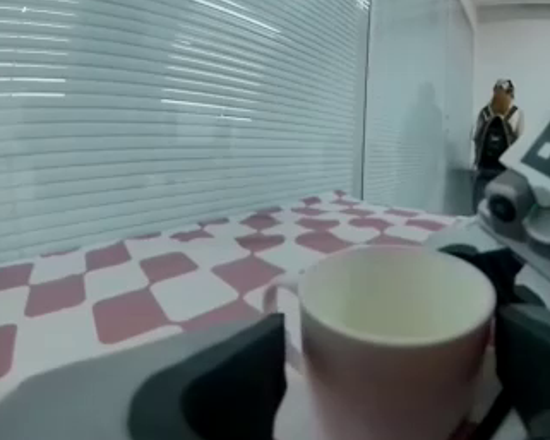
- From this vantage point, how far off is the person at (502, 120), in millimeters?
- That's 1734 millimeters.
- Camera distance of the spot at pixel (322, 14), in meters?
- Estimated at 0.717 meters.
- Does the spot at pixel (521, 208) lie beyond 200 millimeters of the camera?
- no
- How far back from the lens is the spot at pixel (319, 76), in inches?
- Roughly 30.6 inches.
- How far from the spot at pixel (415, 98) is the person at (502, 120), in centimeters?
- That's roughly 146.5 centimeters.
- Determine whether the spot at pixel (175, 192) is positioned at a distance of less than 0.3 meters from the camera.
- no
